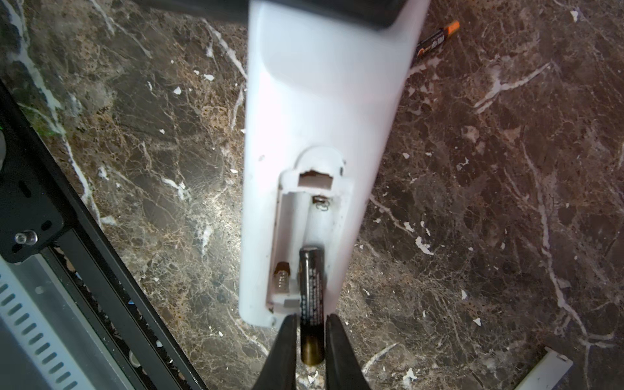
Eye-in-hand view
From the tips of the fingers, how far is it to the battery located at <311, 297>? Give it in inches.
0.7
